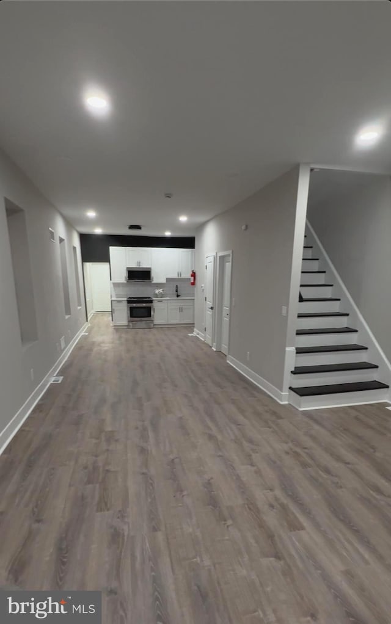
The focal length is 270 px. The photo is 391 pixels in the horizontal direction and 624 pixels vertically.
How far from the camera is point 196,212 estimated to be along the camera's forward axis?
5266 mm

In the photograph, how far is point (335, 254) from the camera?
4273 millimetres

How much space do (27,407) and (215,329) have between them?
3.65m

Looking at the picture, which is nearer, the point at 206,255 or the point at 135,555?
the point at 135,555

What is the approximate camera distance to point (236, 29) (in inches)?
51.2

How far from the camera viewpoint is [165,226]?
6766 mm

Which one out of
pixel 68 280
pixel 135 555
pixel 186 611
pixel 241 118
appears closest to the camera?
pixel 186 611

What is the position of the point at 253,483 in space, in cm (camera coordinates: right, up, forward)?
(45, -131, 204)

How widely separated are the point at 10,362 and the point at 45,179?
2.34m

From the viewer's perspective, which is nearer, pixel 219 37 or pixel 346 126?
pixel 219 37

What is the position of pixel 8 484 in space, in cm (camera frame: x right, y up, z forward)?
(-139, -129, 198)

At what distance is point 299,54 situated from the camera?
1451 mm

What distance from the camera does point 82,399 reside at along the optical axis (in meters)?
3.38

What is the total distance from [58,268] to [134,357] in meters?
2.12

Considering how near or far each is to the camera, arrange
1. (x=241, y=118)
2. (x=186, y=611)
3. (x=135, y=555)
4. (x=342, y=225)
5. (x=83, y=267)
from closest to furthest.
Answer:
(x=186, y=611) < (x=135, y=555) < (x=241, y=118) < (x=342, y=225) < (x=83, y=267)

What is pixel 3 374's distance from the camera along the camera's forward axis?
7.98 ft

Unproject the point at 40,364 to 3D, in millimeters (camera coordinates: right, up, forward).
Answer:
(-2061, -693, 3518)

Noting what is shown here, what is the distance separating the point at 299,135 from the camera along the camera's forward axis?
231 cm

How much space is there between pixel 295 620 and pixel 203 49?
2853mm

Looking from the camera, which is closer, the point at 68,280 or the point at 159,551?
the point at 159,551

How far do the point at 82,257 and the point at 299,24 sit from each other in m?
7.78

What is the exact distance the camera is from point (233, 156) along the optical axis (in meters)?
2.72

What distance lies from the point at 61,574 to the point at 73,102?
289 centimetres
